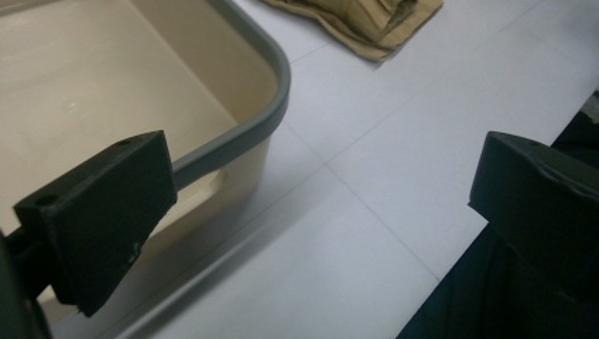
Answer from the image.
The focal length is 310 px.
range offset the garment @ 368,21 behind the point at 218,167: 146mm
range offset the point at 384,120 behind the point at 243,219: 55mm
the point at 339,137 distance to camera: 237mm
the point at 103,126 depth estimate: 213mm
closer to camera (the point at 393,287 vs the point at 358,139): the point at 393,287
